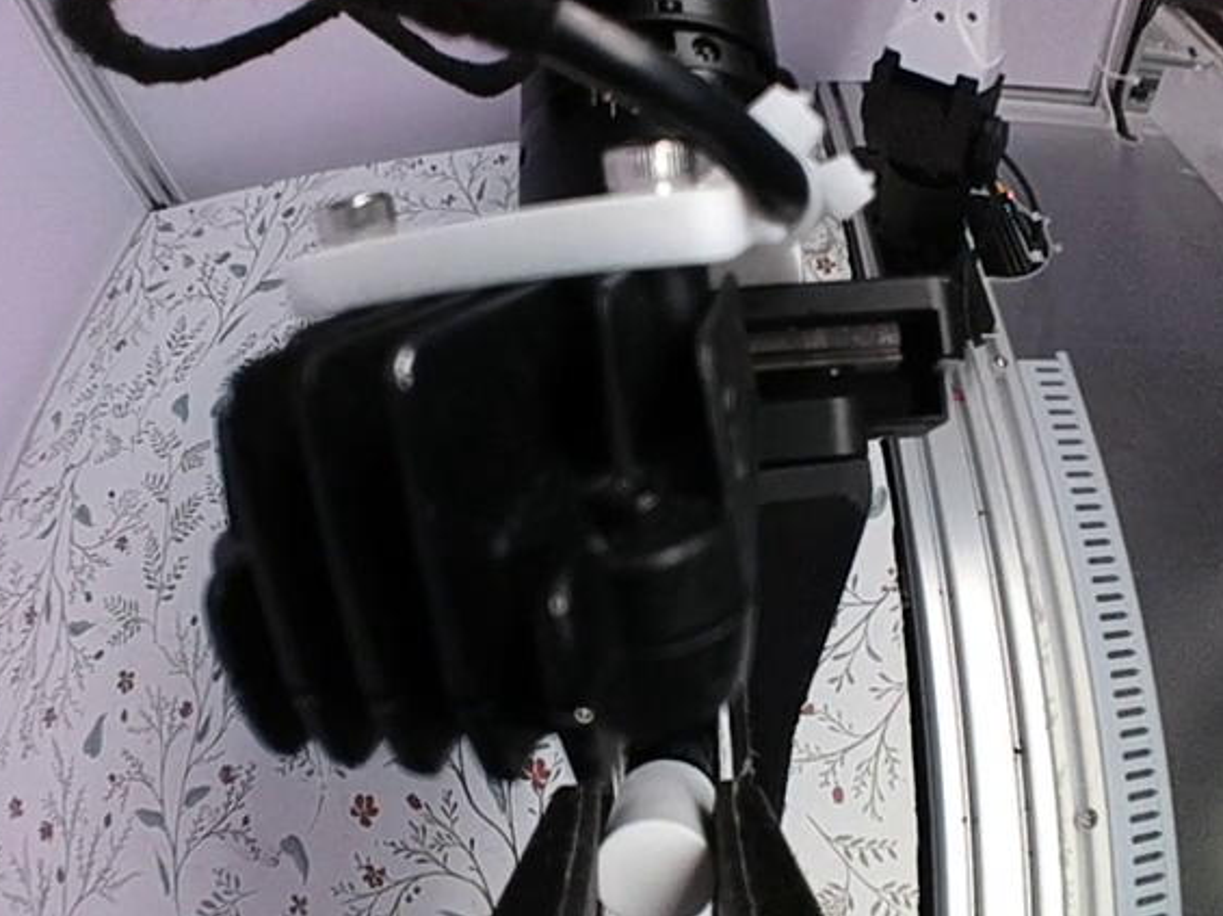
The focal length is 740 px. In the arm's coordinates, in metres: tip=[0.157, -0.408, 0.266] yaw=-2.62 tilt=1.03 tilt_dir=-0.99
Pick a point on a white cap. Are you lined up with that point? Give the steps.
White cap: pixel (652, 858)
Spot straight below the gripper: (656, 816)
Gap right in the image ≈ 0.001 m
Gap up in the image ≈ -0.006 m
Image right, in the arm's axes = (cos(yaw), sin(yaw)) = (cos(-2.62), sin(-2.62)) = (-0.867, -0.498)
Image up, in the arm's axes = (-sin(yaw), cos(yaw)) = (0.498, -0.867)
Move = gap right × image right + gap up × image up = 0.001 × (-0.867, -0.498) + (-0.006) × (0.498, -0.867) = (-0.004, 0.005) m
Goal = tip + move = (0.157, -0.408) + (-0.004, 0.005) = (0.153, -0.403) m
Length of the move = √((-0.004)² + 0.005²) = 0.006 m
Lined up (within 0.02 m)? 0.006 < 0.02, so yes
